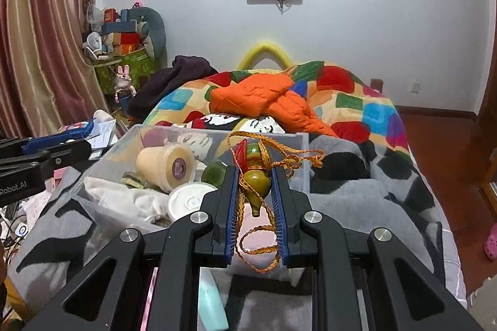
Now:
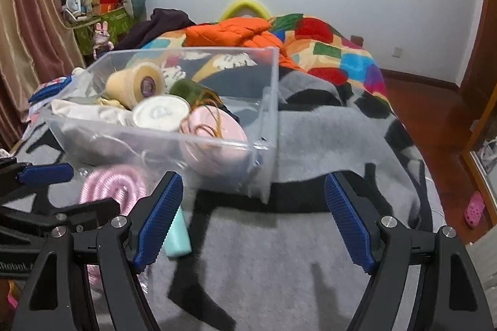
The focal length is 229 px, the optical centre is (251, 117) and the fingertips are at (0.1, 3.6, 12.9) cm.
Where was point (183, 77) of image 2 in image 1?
[210, 144]
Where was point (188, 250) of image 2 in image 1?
[225, 327]
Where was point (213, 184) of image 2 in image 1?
[247, 271]
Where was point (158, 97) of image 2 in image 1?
[191, 184]
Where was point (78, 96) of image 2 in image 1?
[110, 174]
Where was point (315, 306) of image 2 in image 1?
out of view
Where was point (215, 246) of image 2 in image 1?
[250, 325]
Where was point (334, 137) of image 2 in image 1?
[357, 217]
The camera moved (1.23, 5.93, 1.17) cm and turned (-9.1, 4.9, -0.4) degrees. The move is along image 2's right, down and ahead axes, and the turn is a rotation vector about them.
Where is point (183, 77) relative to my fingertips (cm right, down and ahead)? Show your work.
Same point in image 1: (210, 144)
Lens distortion: too large to triangulate
Estimated depth ≈ 29.9 cm
Right of the camera ≈ -9.3 cm
Down from the camera ≈ -5.5 cm
Offset = (right, down, depth) - fingertips = (-9.3, -5.5, 29.9) - (0.1, 3.6, 12.9) = (-9.4, -9.1, 17.0) cm
If I closed now, would that point be between the fingertips? no
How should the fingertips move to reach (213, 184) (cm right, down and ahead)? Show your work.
Same point in image 1: (247, 271)
Lens distortion: too large to triangulate
Estimated depth ≈ 19.0 cm
Right of the camera ≈ -3.4 cm
Down from the camera ≈ 5.9 cm
Offset = (right, down, depth) - fingertips = (-3.4, 5.9, 19.0) - (0.1, 3.6, 12.9) = (-3.5, 2.3, 6.1) cm
If I closed now, would that point be between the fingertips? no
